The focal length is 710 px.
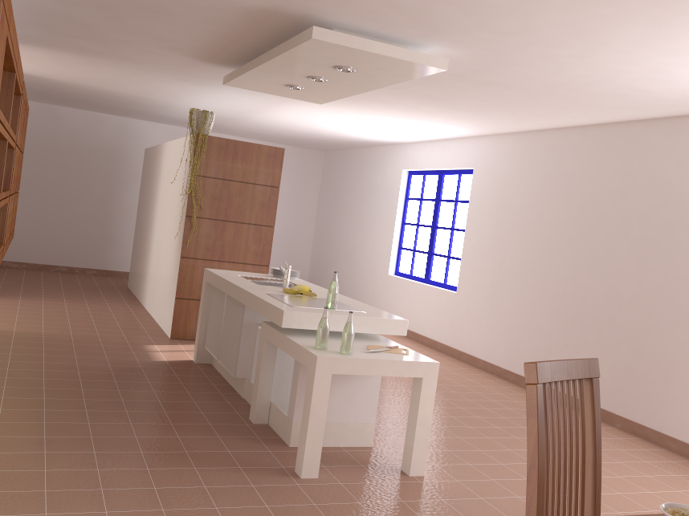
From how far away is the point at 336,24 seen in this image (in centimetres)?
416

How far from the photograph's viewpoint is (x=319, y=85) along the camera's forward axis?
5.42 m

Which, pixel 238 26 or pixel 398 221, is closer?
pixel 238 26

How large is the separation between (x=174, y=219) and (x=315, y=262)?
16.4ft

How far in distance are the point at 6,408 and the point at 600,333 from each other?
14.9 feet

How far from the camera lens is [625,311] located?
5821 millimetres

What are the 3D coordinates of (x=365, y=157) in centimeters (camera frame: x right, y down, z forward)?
(32, -152, 1074)

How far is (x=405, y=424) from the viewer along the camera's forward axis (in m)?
5.01

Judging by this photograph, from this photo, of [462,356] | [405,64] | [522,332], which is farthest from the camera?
[462,356]

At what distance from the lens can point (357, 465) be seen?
404 centimetres

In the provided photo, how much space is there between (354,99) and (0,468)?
14.6ft

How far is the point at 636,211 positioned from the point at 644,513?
8.85 feet

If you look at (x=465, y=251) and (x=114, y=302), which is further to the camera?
(x=114, y=302)

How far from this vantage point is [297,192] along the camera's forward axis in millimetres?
12210

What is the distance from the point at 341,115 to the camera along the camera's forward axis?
7.82 m

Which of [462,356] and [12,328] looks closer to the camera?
[12,328]

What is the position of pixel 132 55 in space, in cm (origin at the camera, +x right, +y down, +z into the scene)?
(-179, -170, 594)

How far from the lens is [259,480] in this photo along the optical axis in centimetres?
362

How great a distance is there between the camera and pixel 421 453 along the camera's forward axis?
4.00 metres

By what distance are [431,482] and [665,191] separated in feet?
10.3

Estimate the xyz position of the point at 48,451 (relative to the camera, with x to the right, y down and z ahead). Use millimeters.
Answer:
(-1499, 979, 3616)

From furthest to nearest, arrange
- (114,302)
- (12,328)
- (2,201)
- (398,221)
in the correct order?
(398,221), (114,302), (12,328), (2,201)

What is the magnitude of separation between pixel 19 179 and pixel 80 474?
3.72 m
